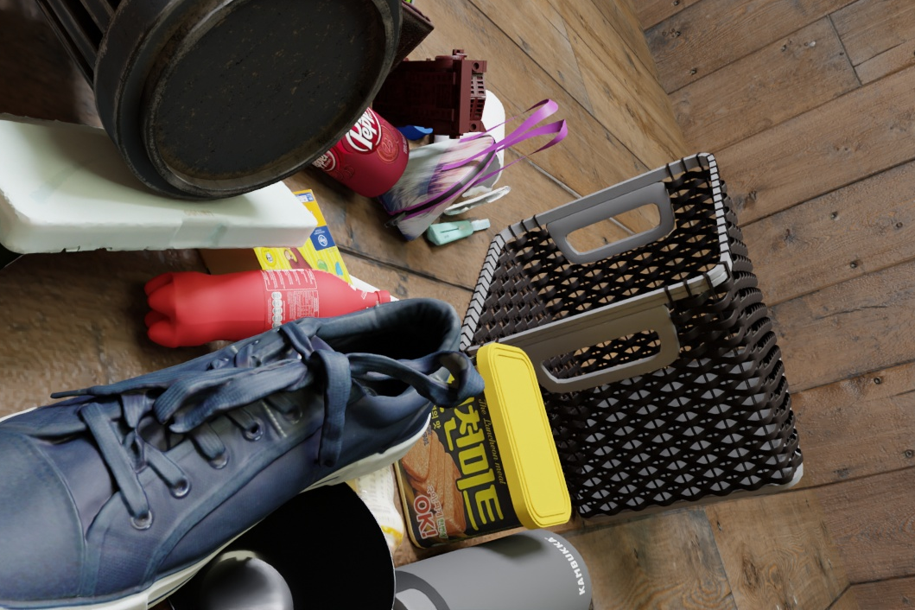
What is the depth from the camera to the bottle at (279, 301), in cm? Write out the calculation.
Edges: (147, 304), (393, 300)
True size parallel to the image plane ~ 14.2 cm
Apparent size = sqrt((393 - 147)**2 + (304 - 300)**2) = 246 px
Focal length ~ 790 px
Distance = focal length * true size / apparent size = 790 * 14.2 / 246 = 45.6 cm
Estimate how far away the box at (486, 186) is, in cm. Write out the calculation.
Edges: (486, 90), (500, 198)
True size parallel to the image plane ~ 11.4 cm
Apparent size = sqrt((500 - 486)**2 + (198 - 90)**2) = 109 px
Distance = focal length * true size / apparent size = 790 * 11.4 / 109 = 82.6 cm
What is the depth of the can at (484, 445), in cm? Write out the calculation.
Edges: (493, 343), (530, 529)
True size parallel to the image plane ~ 14.1 cm
Apparent size = sqrt((530 - 493)**2 + (529 - 343)**2) = 190 px
Distance = focal length * true size / apparent size = 790 * 14.1 / 190 = 58.6 cm
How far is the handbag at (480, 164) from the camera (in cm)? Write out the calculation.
Edges: (387, 213), (553, 100)
True size parallel to the image plane ~ 17.9 cm
Apparent size = sqrt((553 - 387)**2 + (213 - 100)**2) = 201 px
Distance = focal length * true size / apparent size = 790 * 17.9 / 201 = 70.4 cm
